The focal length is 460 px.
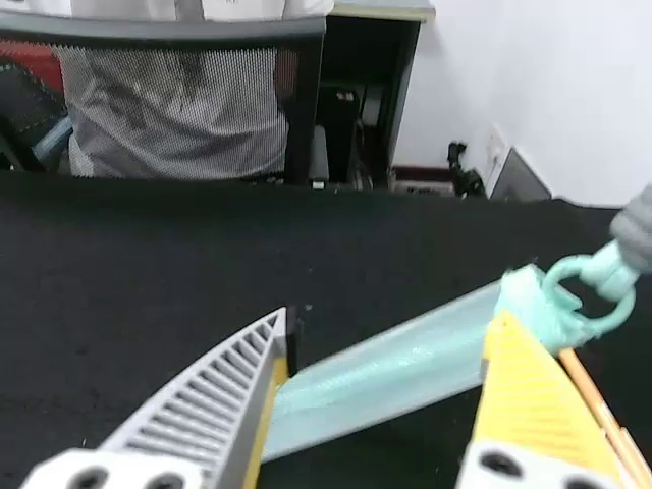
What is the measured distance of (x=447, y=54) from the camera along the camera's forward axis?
1556mm

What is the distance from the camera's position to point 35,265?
409mm

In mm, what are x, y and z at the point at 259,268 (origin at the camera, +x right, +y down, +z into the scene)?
(-52, 28, 429)

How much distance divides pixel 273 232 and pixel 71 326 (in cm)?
19.6

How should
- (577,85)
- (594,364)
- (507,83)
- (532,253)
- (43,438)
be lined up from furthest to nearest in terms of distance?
(507,83) > (577,85) > (532,253) > (594,364) > (43,438)

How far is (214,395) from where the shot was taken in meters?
0.090

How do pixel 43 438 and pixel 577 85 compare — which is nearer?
pixel 43 438

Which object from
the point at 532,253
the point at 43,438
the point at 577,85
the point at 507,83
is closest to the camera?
the point at 43,438

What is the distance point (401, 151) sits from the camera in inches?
69.48

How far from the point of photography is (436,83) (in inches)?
63.63

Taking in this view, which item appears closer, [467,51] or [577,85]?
[577,85]

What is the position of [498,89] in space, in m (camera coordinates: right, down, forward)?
(0.624, -0.507, 1.584)

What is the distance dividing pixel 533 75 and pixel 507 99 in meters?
0.141

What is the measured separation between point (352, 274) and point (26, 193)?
34.8 centimetres

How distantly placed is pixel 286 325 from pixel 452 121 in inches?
68.78

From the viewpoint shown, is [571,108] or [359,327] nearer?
[359,327]

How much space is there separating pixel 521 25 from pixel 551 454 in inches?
65.31

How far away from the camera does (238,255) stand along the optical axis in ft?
1.442

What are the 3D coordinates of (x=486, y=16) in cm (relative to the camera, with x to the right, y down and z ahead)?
(54.9, -71.0, 149.4)

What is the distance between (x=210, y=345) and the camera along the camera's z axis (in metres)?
0.360

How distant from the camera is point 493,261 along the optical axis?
18.23 inches

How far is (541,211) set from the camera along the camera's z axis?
0.536m

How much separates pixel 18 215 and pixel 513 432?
49.8cm
